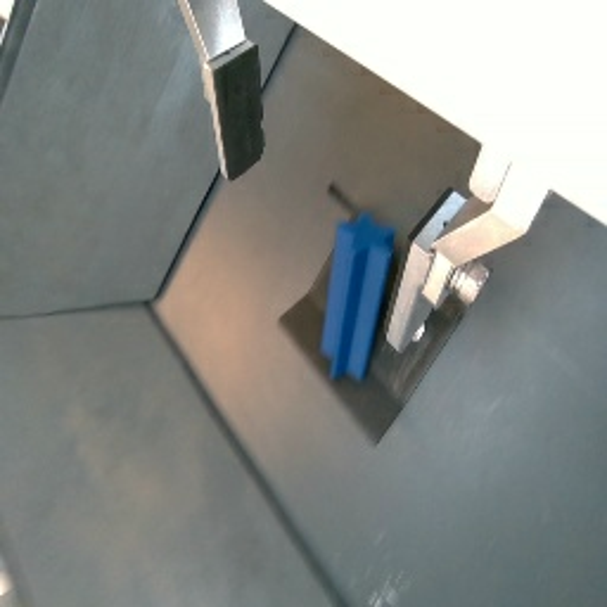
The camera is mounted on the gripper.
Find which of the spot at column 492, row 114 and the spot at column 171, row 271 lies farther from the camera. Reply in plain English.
The spot at column 171, row 271 is deeper.
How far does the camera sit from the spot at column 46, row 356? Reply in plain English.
Approximately 41.4 cm.
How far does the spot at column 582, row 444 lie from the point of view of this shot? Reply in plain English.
Depth: 27.4 cm.
